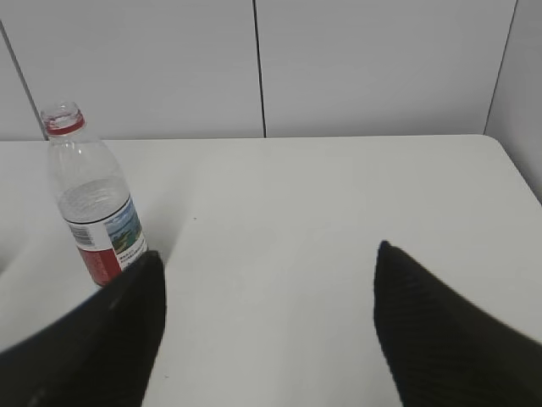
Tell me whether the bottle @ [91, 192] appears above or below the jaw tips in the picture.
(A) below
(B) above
(B) above

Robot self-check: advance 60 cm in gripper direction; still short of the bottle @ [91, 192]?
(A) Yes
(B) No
(B) No

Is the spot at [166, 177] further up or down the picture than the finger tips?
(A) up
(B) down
(A) up

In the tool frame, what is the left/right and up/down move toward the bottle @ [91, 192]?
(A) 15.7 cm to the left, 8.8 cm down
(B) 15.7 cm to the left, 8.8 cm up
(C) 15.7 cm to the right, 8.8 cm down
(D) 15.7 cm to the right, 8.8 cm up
(A) 15.7 cm to the left, 8.8 cm down

